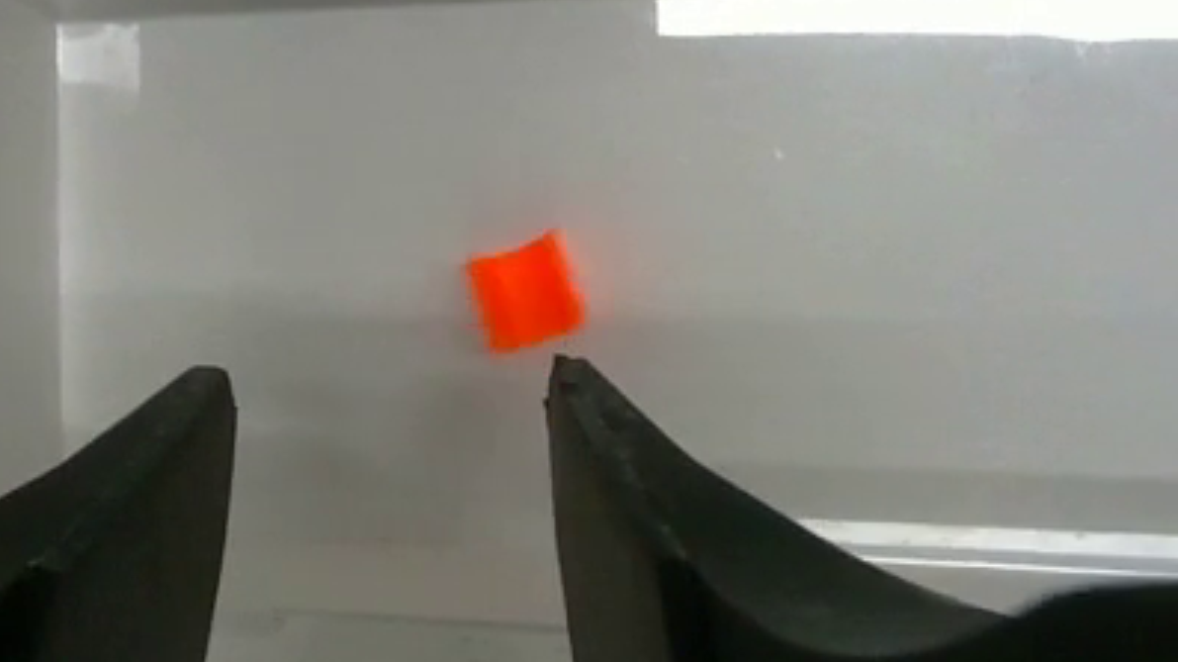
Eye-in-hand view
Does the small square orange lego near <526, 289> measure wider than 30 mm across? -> No
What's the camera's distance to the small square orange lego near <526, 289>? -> About 19.9 cm
